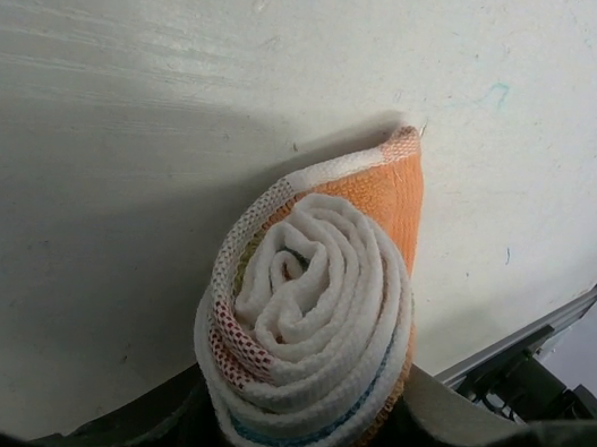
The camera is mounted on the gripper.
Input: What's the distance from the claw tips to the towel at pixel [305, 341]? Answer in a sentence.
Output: The straight-line distance between the gripper tips and the towel at pixel [305, 341] is 0.067 m.
